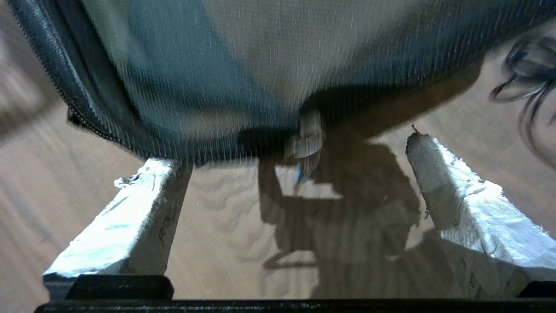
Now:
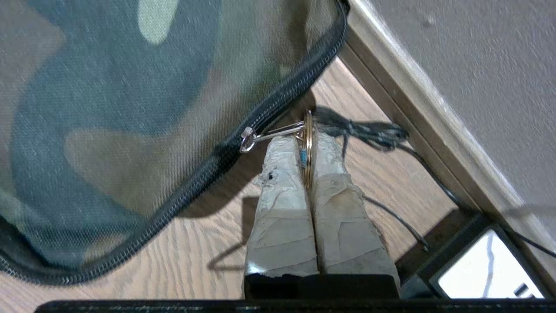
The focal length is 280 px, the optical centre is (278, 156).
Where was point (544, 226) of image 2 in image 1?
out of view
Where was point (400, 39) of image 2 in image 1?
out of view
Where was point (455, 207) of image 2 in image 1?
out of view
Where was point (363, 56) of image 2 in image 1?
out of view
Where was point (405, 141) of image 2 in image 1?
out of view
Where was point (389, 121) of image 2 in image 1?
out of view
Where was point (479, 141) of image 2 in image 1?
out of view
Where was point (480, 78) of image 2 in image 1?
out of view
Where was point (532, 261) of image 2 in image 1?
out of view
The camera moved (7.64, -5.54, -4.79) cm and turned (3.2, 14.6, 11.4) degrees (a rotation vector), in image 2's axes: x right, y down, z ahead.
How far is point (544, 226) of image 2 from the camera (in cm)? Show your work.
In image 1: out of view, so can't triangulate
Depth: about 25.4 cm
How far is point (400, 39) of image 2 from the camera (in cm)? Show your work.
In image 1: out of view, so can't triangulate
Depth: about 22.9 cm
